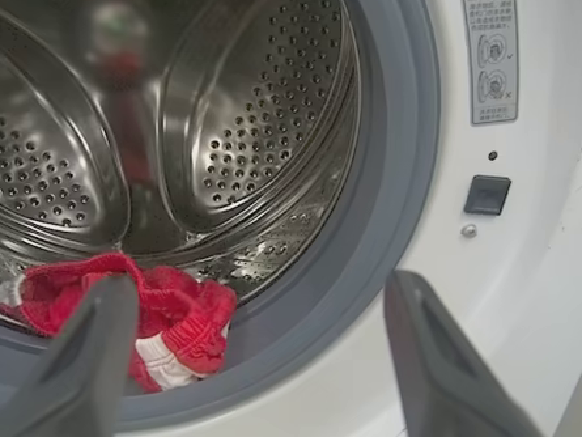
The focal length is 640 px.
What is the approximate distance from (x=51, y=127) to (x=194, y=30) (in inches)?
6.45

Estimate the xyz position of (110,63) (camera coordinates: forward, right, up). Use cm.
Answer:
(58.1, -16.7, 14.3)

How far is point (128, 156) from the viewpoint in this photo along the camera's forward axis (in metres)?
0.610

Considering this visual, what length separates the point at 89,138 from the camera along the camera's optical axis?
60.3 cm

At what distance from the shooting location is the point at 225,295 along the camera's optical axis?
1.256 feet

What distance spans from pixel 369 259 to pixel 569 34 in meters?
0.146

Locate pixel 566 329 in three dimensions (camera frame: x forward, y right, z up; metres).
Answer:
(0.380, 0.157, -0.063)

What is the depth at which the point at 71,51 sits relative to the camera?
1.875 feet

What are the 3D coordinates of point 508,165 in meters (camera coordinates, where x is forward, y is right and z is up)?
(0.340, 0.112, 0.027)

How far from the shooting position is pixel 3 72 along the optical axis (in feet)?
1.835

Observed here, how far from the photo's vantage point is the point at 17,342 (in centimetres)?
36.1

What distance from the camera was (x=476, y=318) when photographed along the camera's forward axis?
38.0 centimetres

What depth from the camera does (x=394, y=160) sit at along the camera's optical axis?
0.322 metres

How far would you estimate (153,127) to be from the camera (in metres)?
0.602
